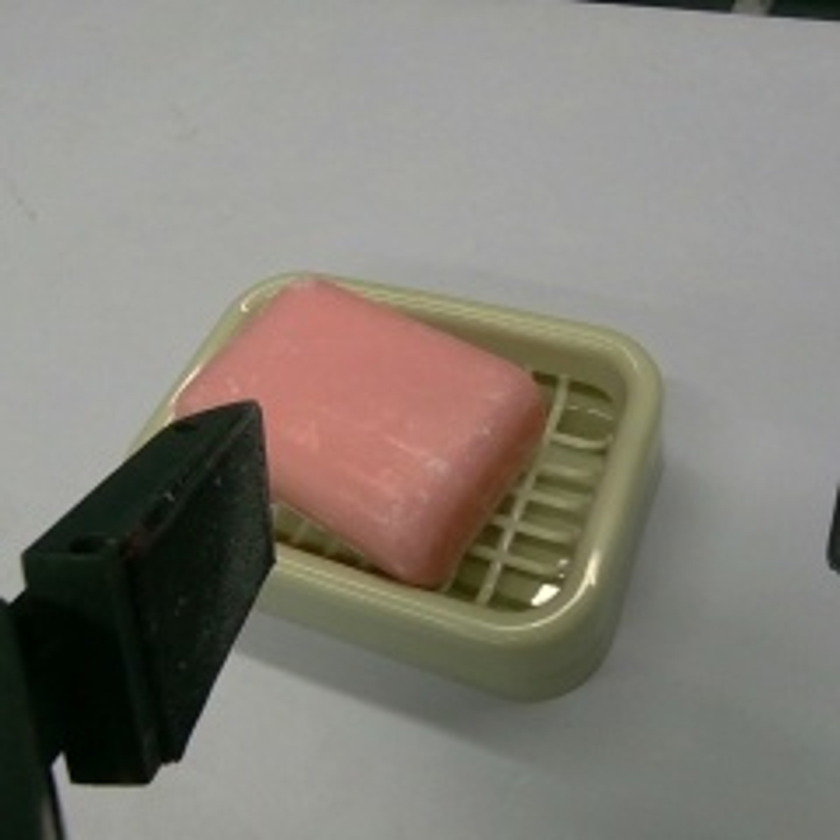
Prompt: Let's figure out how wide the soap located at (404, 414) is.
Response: Measured across, the soap located at (404, 414) comes to 51 mm.

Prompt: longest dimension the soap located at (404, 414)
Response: The real-world length of the soap located at (404, 414) comes to approximately 75 mm.

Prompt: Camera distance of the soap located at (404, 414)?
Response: The soap located at (404, 414) sits 167 mm from the camera.

